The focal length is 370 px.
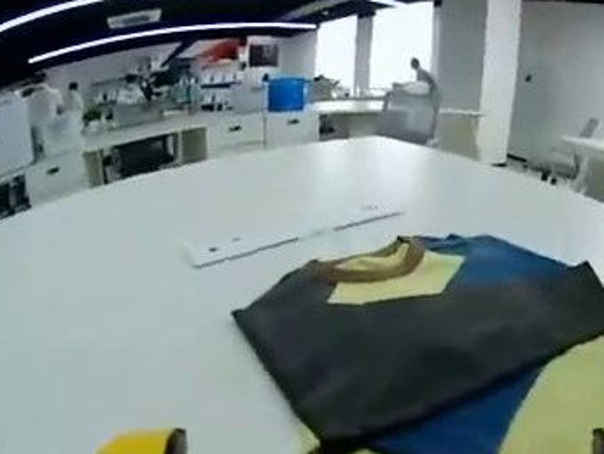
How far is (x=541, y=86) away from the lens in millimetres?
3888

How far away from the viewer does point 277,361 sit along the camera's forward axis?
0.820 ft

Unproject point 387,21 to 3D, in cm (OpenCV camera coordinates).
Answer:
(123.6, -353.8, 550.0)

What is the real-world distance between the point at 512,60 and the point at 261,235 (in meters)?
4.613

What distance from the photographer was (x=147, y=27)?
5.455m

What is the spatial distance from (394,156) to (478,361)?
731 mm

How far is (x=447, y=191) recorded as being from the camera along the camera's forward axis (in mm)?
617

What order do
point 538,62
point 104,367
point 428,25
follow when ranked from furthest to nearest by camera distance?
point 428,25
point 538,62
point 104,367

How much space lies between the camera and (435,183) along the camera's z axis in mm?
671

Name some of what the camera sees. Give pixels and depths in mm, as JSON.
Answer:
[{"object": "thin white strip", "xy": [289, 232], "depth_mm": 477}, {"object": "garment", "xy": [412, 332], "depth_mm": 267}]

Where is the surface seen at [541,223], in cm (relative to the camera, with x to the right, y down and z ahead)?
(36.2, -1.6, 48.0)

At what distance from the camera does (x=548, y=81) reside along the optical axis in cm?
378.5

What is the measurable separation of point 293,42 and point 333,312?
7.371m

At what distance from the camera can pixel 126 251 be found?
46.7 centimetres

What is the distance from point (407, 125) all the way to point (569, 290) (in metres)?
2.576

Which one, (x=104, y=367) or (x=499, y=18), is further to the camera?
(x=499, y=18)

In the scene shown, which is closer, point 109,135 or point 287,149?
point 287,149

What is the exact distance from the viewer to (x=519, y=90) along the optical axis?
4192mm
